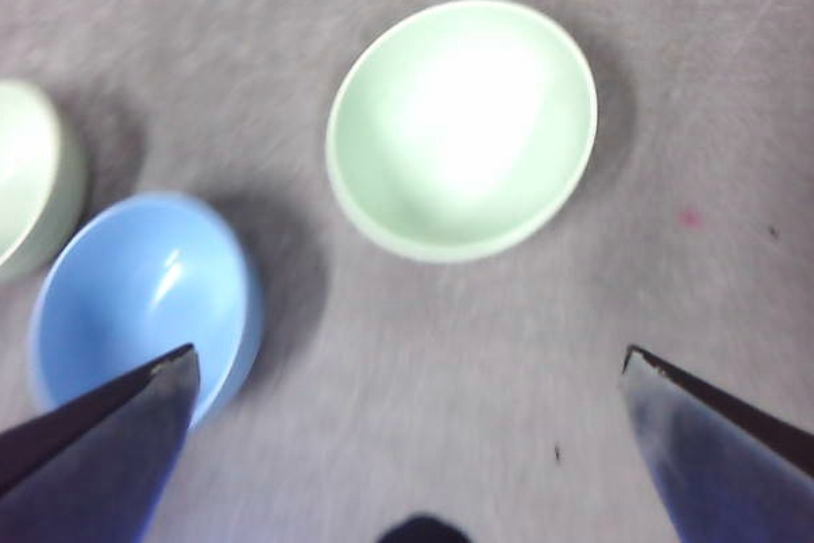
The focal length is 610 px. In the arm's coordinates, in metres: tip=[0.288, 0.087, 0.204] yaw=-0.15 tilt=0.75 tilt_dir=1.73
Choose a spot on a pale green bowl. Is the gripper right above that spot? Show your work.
Pale green bowl: pixel (462, 122)
Going straight down, the gripper lands at: (515, 416)
Gap right in the picture ≈ -0.022 m
Gap up in the picture ≈ 0.167 m
Picture right, in the arm's axes = (cos(yaw), sin(yaw)) = (cos(-0.15), sin(-0.15)) = (0.989, -0.149)
Picture up, in the arm's axes = (-sin(yaw), cos(yaw)) = (0.149, 0.989)
Move = gap right * picture right + gap up * picture up = -0.022 * (0.989, -0.149) + 0.167 * (0.149, 0.989) = (0.003, 0.168) m
Goal = tip + move = (0.288, 0.087) + (0.003, 0.168) = (0.291, 0.255) m
Distance to move = sqrt(0.003^2 + 0.168^2) = 0.168 m
Lined up (within 0.02 m)? 0.168 >= 0.02, so no
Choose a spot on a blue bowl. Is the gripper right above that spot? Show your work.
Blue bowl: pixel (155, 277)
Going straight down, the gripper lands at: (515, 416)
Gap right in the picture ≈ -0.221 m
Gap up in the picture ≈ 0.086 m
Picture right, in the arm's axes = (cos(yaw), sin(yaw)) = (cos(-0.15), sin(-0.15)) = (0.989, -0.149)
Picture up, in the arm's axes = (-sin(yaw), cos(yaw)) = (0.149, 0.989)
Move = gap right * picture right + gap up * picture up = -0.221 * (0.989, -0.149) + 0.086 * (0.149, 0.989) = (-0.206, 0.118) m
Goal = tip + move = (0.288, 0.087) + (-0.206, 0.118) = (0.082, 0.205) m
Distance to move = sqrt((-0.206)^2 + 0.118^2) = 0.237 m
Lined up (within 0.02 m)? 0.237 >= 0.02, so no
